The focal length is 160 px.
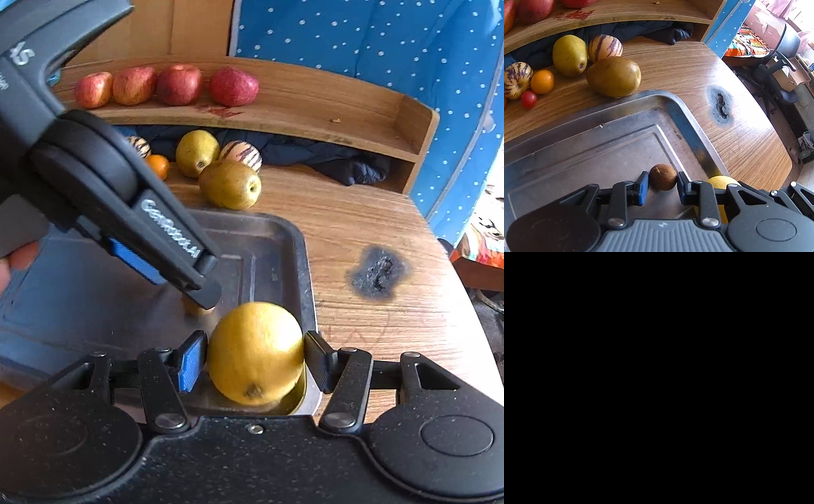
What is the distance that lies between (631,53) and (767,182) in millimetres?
316

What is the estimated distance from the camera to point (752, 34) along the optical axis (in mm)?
1688

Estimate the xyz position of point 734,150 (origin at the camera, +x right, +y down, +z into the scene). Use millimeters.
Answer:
(113, 35, 220)

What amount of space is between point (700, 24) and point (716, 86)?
0.545 feet

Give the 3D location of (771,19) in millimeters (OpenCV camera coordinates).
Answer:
(1505, -1486, 1418)

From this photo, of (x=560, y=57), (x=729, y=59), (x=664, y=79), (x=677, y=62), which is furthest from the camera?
(x=729, y=59)

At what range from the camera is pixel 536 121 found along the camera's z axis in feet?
0.519

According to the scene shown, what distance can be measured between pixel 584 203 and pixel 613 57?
0.161 m

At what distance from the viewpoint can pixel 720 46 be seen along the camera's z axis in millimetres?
476

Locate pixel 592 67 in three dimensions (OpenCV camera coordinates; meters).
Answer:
(-0.079, -0.071, 0.172)

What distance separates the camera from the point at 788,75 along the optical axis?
1043mm

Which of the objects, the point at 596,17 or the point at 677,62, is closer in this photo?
the point at 596,17

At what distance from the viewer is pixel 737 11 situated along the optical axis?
1.115 feet

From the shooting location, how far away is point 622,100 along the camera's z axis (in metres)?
0.190

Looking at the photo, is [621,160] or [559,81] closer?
[621,160]

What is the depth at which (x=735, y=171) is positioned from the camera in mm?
203

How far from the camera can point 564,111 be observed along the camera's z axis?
17.6cm

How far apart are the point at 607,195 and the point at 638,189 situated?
0.082 ft

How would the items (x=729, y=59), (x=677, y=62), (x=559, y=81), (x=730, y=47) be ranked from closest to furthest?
1. (x=559, y=81)
2. (x=677, y=62)
3. (x=730, y=47)
4. (x=729, y=59)

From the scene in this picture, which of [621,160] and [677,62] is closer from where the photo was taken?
[621,160]

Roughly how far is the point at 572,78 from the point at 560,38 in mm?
63

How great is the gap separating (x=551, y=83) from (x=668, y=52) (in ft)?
0.698

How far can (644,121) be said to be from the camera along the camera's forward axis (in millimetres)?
199
